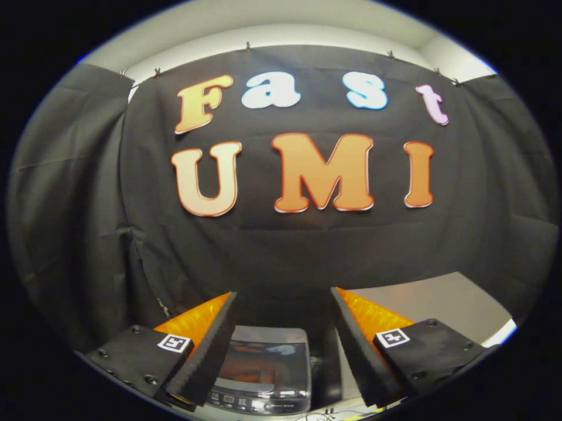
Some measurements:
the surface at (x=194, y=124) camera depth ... 65.9 centimetres
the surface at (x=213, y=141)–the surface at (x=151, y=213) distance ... 47.7 centimetres
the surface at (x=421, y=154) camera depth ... 58.1 centimetres
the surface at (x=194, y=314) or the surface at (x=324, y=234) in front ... the surface at (x=194, y=314)
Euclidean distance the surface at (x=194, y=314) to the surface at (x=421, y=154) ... 87.0 centimetres
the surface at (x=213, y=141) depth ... 65.9 centimetres
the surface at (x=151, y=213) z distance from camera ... 73.2 centimetres
